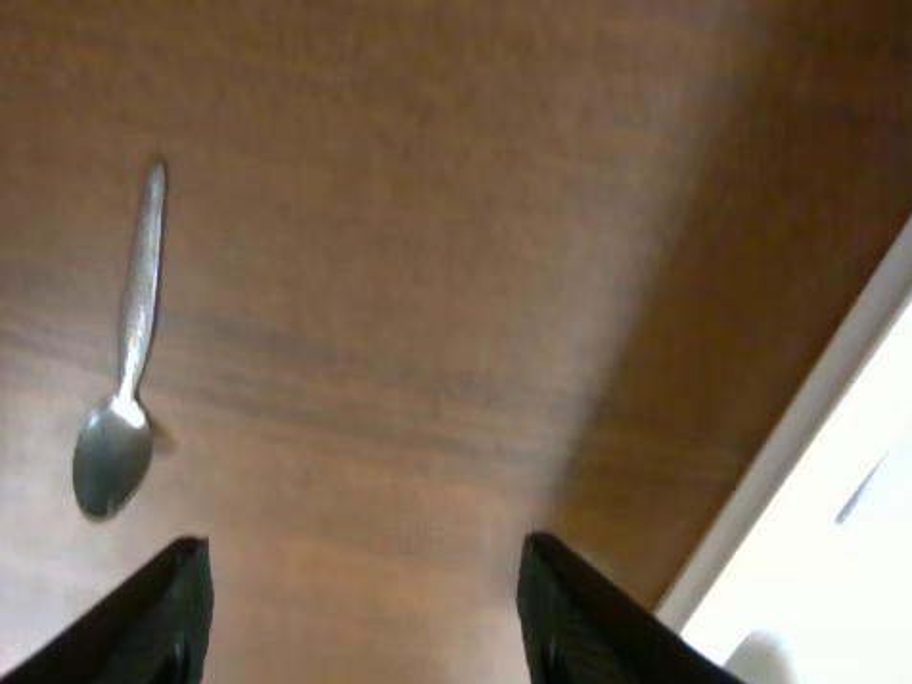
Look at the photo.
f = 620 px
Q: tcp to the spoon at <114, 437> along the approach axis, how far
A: 11.8 cm
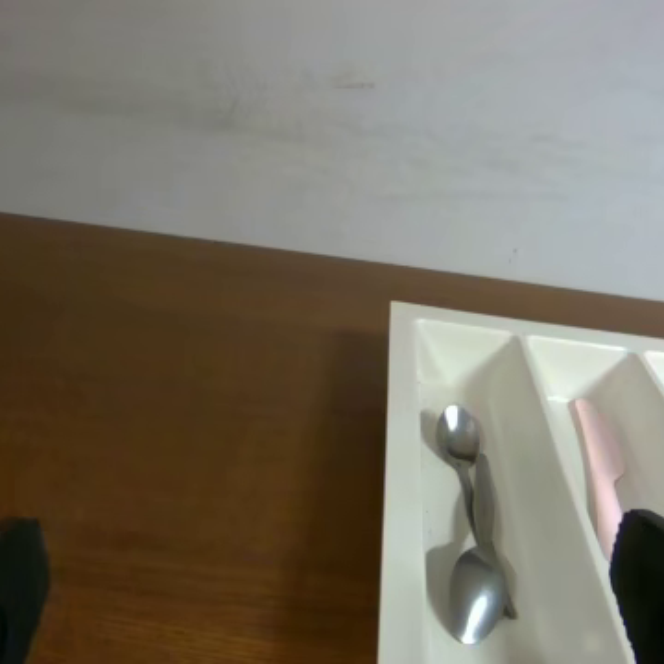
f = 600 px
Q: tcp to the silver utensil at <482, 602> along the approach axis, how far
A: 11.9 cm
